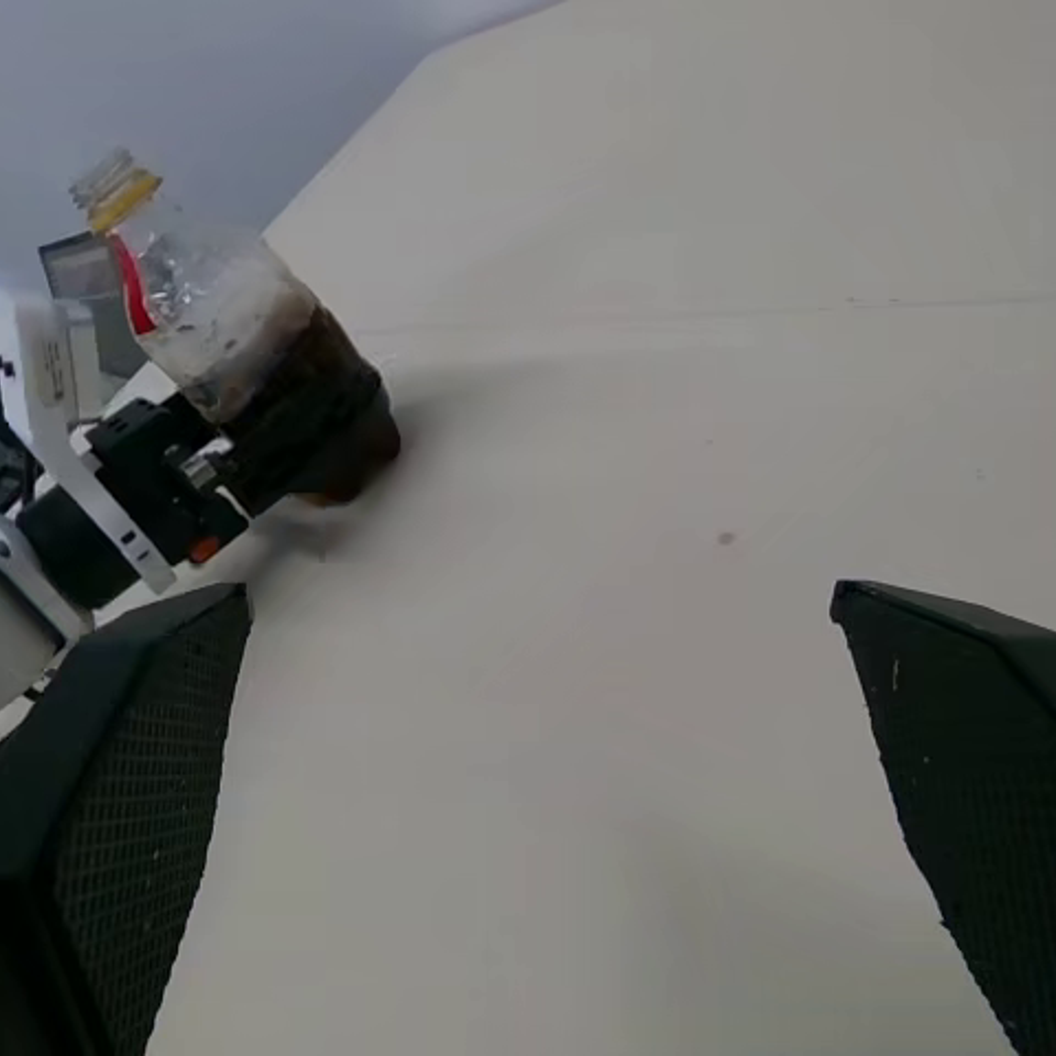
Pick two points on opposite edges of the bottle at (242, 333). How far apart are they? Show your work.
Physical span ≈ 15.8 cm
Endpoints: (125, 150), (349, 500)
Apparent span = √((349 - 125)² + (500 - 150)²) = 416 px
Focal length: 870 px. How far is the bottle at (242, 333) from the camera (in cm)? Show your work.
Depth = focal length × physical span / apparent span = 870 × 15.8 / 416 = 33.0 cm
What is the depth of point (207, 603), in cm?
9.1
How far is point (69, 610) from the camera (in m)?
0.327
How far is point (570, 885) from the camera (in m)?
0.207
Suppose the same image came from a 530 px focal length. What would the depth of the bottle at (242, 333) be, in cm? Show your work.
Depth = focal length × physical span / apparent span = 530 × 15.8 / 416 = 20.1 cm
